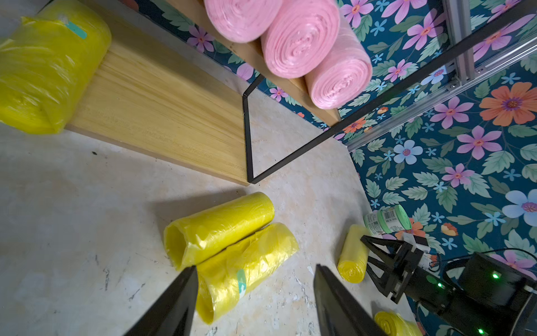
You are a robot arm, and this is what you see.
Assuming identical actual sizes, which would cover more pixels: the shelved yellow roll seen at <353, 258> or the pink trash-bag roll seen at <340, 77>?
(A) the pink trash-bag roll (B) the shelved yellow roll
A
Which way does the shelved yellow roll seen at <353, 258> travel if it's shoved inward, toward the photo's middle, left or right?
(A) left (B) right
A
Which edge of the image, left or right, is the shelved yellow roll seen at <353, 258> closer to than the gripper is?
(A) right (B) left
A
